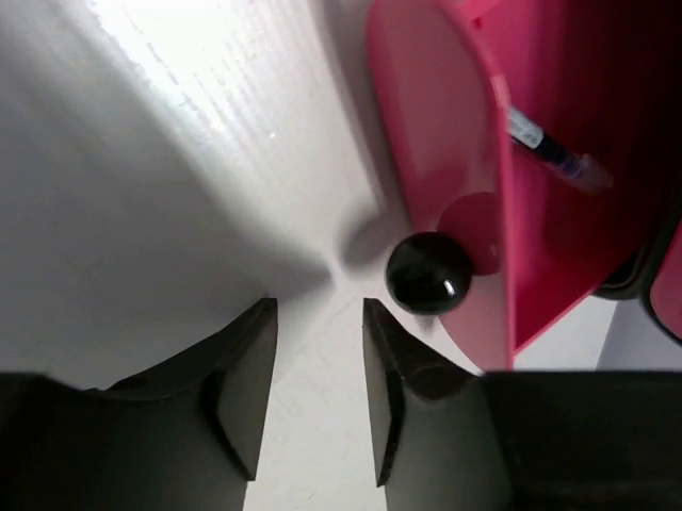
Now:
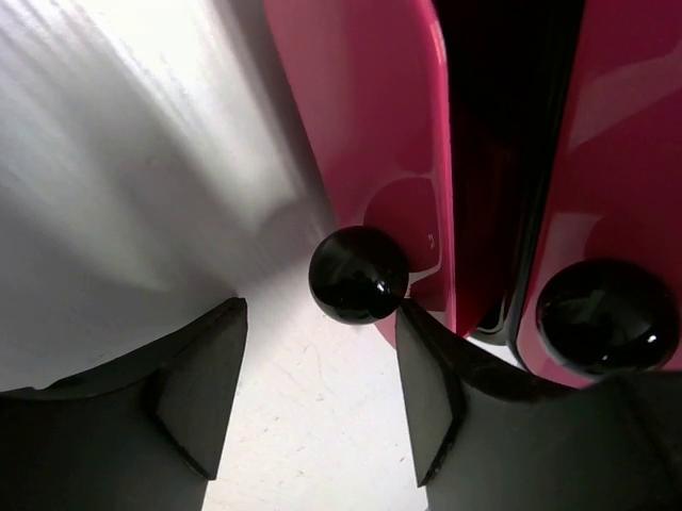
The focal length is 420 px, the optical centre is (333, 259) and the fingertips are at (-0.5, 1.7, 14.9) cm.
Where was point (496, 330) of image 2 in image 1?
[624, 284]
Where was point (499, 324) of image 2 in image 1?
[630, 278]
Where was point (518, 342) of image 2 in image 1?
[652, 294]
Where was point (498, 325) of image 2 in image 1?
[628, 279]
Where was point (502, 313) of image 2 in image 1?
[636, 267]
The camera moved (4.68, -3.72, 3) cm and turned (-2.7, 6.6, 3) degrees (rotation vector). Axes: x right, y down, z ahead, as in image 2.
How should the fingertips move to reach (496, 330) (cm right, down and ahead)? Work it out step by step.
In image 1: (624, 284)
Lens distortion: small
Without the rotation = (624, 284) rotated by (2.7, -6.6, -3) degrees = (558, 250)
Shift in y = 250 - 330 = -80 px
Pixels from centre = 250 - 259 = -9 px
Depth = (focal length * move down - pixels from centre * move ahead) / shift = (420 * (-3.72) - (-9) * 3) / (-80) = (-1562.4 - (-27)) / (-80) = -1535.4 / (-80) = 19.2 cm
Right of the camera = (x - centre x) * depth / focal length = (496 - 333) * 19.2 / 420 = 7.5 cm
Down from the camera = (y - centre y) * depth / focal length = (330 - 259) * 19.2 / 420 = 3.2 cm
Offset = (right, down, depth) - fingertips = (7.5, 3.2, 19.2) - (-0.5, 1.7, 14.9) = (8.0, 1.5, 4.3) cm
Would the fingertips close on that exact spot? no
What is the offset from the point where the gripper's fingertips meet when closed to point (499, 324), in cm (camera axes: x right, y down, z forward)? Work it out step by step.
In image 1: (630, 278)
Lens distortion: small
Without the rotation = (630, 278) rotated by (2.7, -6.6, -3) degrees = (563, 244)
Shift in y = 244 - 324 = -80 px
Pixels from centre = 244 - 259 = -15 px
Depth = (focal length * move down - pixels from centre * move ahead) / shift = (420 * (-3.72) - (-15) * 3) / (-80) = (-1562.4 - (-45)) / (-80) = -1517.4 / (-80) = 19.0 cm
Right of the camera = (x - centre x) * depth / focal length = (499 - 333) * 19.0 / 420 = 7.5 cm
Down from the camera = (y - centre y) * depth / focal length = (324 - 259) * 19.0 / 420 = 2.9 cm
Offset = (right, down, depth) - fingertips = (7.5, 2.9, 19.0) - (-0.5, 1.7, 14.9) = (8.0, 1.2, 4.1) cm
Would the fingertips close on that exact spot? no
